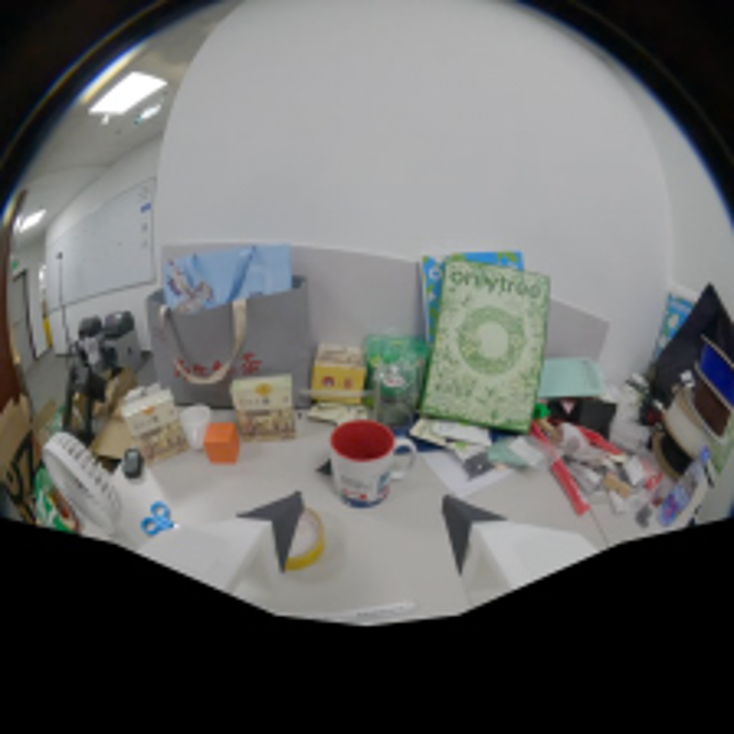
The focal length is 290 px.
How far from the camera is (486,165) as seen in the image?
438 mm

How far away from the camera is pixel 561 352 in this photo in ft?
2.078

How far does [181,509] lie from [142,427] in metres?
0.146

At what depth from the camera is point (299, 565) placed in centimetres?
27.3

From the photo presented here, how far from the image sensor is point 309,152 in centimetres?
42.9

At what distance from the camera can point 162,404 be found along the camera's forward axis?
365mm

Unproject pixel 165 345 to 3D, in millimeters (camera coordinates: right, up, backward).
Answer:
(-370, 43, -430)

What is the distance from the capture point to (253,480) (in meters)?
0.396

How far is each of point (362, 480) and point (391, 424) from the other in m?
0.193

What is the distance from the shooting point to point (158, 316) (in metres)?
0.411

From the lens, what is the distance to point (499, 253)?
0.462 metres

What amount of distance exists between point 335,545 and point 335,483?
0.289 feet

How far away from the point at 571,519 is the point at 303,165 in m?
0.792

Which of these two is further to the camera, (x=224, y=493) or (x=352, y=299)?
(x=352, y=299)

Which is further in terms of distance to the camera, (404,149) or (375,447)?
(404,149)

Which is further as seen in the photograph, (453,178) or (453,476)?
(453,178)

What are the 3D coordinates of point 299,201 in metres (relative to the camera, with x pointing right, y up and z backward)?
(-0.131, 0.326, -0.478)
